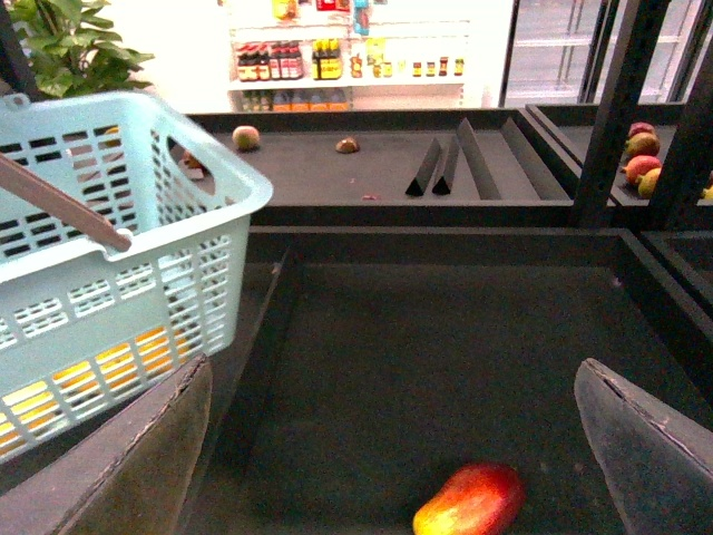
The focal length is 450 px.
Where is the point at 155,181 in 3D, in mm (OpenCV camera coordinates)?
(-240, -109, 525)

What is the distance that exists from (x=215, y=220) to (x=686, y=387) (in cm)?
63.9

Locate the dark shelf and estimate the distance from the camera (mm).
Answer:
[446, 334], 691 mm

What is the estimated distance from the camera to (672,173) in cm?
77.4

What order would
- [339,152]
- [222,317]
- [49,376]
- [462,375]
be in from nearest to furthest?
[49,376] < [222,317] < [462,375] < [339,152]

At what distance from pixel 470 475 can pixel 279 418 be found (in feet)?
0.808

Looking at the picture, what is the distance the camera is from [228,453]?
479 mm

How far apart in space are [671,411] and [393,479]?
1.522ft

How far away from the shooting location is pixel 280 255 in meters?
0.857

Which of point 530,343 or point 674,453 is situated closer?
point 674,453

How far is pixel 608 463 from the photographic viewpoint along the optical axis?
89 mm

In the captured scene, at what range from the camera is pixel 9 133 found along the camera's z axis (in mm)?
456

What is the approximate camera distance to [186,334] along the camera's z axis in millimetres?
438

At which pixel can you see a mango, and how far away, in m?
[469,502], 0.418 m

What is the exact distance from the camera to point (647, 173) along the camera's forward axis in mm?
1043

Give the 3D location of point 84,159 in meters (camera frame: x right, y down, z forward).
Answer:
(-0.313, -0.129, 0.503)

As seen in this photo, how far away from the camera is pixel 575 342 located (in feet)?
2.204

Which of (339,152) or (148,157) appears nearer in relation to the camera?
(148,157)

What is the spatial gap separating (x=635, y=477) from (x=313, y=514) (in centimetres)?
45.3
